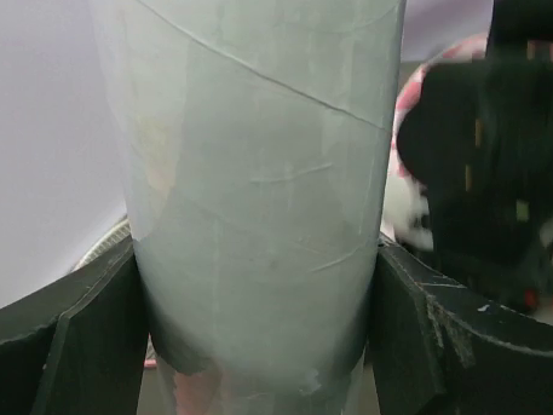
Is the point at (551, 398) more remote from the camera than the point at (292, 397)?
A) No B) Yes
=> A
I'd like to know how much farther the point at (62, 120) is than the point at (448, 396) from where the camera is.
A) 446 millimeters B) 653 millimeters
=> B
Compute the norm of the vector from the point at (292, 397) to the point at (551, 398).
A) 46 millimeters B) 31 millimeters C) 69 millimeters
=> C
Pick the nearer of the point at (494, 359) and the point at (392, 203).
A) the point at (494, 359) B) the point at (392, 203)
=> A
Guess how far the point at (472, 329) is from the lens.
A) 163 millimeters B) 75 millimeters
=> B
